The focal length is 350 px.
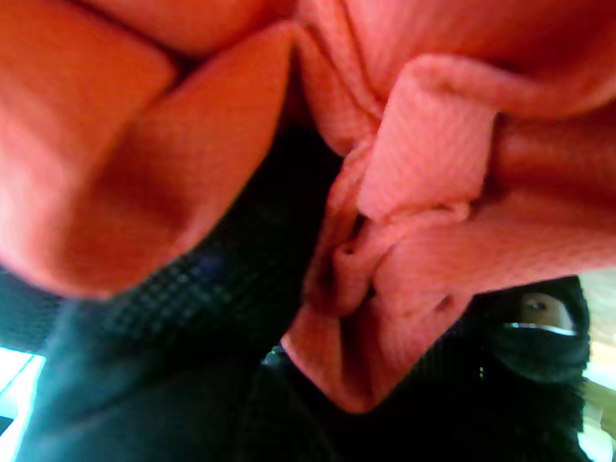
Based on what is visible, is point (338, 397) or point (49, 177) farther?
point (338, 397)

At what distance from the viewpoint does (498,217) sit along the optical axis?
0.202ft

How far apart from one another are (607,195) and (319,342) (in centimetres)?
5.9

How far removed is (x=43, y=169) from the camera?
4.9 cm

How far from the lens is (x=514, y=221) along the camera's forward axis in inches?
2.37

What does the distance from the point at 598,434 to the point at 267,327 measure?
0.162 metres

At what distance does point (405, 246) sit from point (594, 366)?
0.128 meters

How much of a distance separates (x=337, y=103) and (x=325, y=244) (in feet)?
0.092

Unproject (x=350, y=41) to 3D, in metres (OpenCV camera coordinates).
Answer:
(0.008, -0.034, 0.062)

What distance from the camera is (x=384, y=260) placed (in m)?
0.069

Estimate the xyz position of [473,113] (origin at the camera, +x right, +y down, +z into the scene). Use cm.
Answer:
(2.8, -2.0, 5.7)

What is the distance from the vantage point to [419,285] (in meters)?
0.065

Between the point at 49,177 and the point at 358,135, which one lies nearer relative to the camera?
the point at 49,177

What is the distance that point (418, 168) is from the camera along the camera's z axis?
61mm

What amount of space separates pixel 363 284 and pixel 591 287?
0.239 ft

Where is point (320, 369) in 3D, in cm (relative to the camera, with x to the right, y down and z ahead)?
(0.3, 2.9, 7.4)

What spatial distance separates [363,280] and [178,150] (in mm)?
42

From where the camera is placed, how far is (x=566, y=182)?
0.184ft

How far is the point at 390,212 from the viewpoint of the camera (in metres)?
0.066

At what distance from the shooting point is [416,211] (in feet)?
0.213
